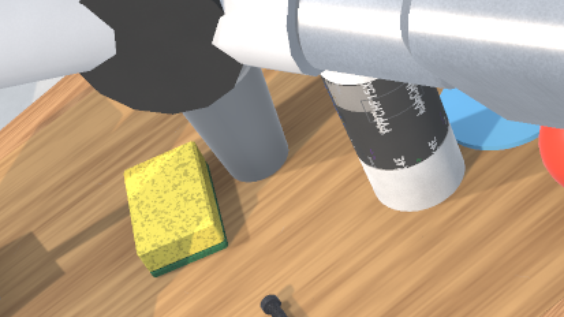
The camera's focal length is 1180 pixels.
Depth ordering question: the point at x=226, y=53 in front of the bolt @ x=279, y=314 relative to the camera?
Options: Yes | No
Yes

Give me the depth of the sponge @ x=174, y=209.
Options: 20.8 cm | 50.7 cm | 32.4 cm | 79.2 cm
79.2 cm

What's the 3D distance the sponge @ x=174, y=209 to the bolt @ x=279, y=314?
Options: 5.4 cm | 11.6 cm
11.6 cm

